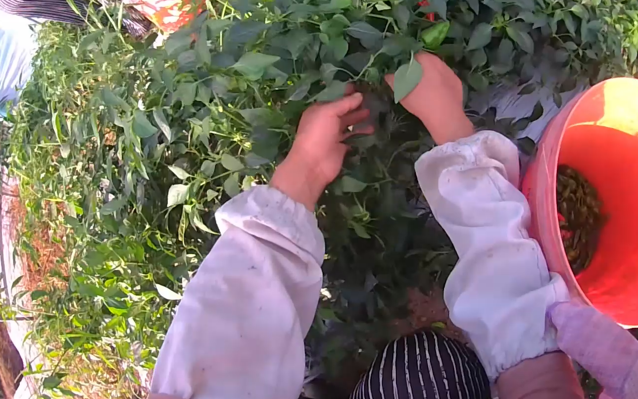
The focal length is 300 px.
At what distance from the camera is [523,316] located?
20.9 cm

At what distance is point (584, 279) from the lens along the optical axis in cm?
41.2

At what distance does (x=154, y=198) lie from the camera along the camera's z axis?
1.815 feet

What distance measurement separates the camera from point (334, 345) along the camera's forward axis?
560 millimetres

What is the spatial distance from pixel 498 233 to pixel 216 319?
10.79 inches

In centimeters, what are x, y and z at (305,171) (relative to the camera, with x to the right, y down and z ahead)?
(-1.5, -3.2, 34.3)

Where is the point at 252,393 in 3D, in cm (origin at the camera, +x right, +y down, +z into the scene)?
(-5.9, 16.7, 21.7)

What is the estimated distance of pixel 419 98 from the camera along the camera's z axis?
325mm

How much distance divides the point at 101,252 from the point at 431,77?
537 millimetres

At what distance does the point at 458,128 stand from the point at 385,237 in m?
0.173

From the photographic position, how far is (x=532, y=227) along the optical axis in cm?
27.3

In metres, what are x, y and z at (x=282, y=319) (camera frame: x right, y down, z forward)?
(-0.036, 0.117, 0.280)

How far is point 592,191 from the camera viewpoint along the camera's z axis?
0.458 meters

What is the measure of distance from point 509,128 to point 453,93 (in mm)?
309

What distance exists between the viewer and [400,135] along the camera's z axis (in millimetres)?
425

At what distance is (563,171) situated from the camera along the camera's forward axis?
493mm

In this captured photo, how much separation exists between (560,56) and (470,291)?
50.4 cm

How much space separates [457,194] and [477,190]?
2.2 centimetres
